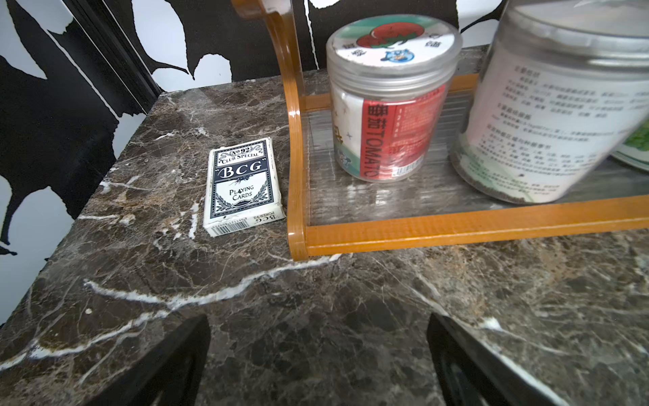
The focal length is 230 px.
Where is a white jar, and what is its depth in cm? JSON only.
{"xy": [390, 55], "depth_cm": 13.1}
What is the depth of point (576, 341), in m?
0.126
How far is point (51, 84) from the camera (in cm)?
27.1
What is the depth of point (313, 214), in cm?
19.0
